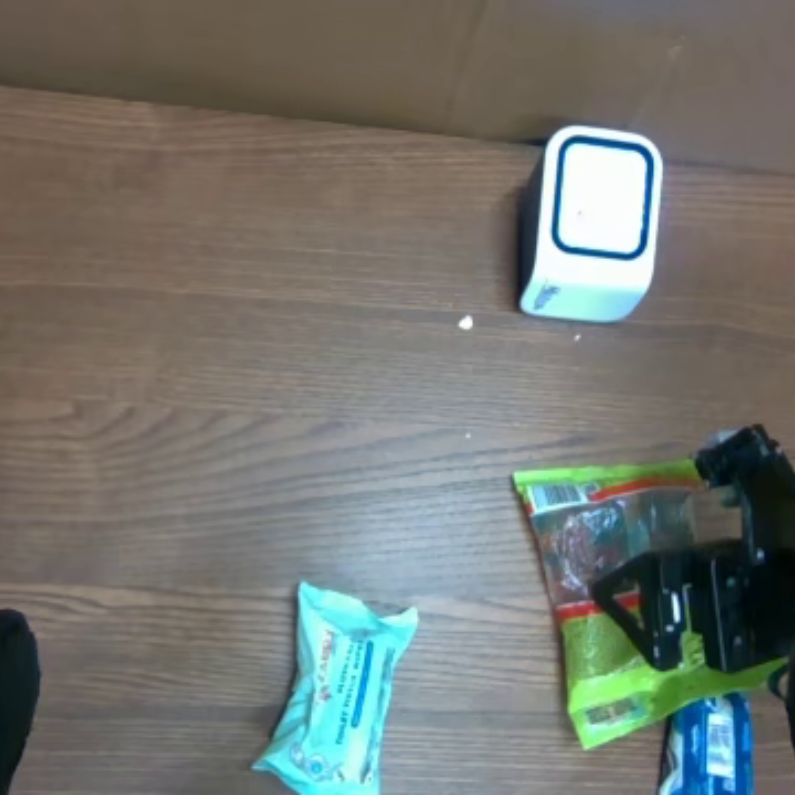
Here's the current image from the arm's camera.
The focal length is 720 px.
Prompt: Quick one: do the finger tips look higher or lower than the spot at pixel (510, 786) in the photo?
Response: Higher.

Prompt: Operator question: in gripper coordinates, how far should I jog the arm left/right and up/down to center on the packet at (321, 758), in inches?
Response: Left 1.9 in / down 11.9 in.

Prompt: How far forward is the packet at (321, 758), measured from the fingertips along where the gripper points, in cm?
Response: Approx. 21.3 cm.

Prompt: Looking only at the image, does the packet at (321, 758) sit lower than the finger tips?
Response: Yes.

